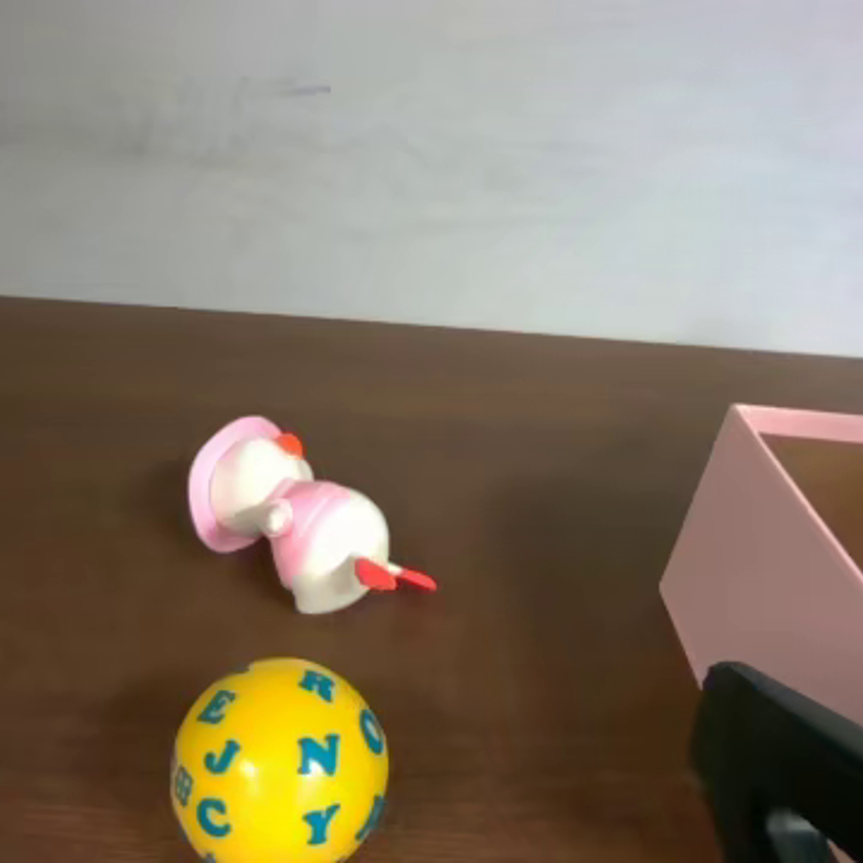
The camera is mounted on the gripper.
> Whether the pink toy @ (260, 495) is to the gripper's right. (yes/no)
no
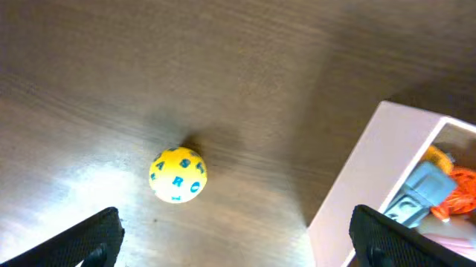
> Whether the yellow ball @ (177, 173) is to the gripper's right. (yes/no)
no
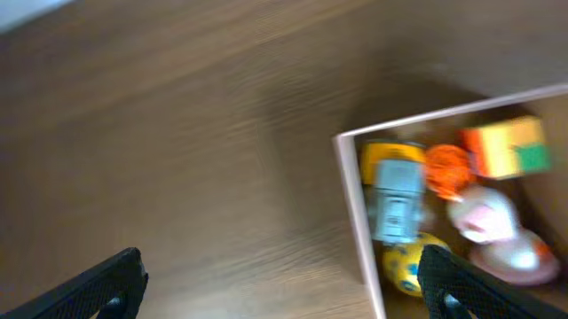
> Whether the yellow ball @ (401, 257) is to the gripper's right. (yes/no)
yes
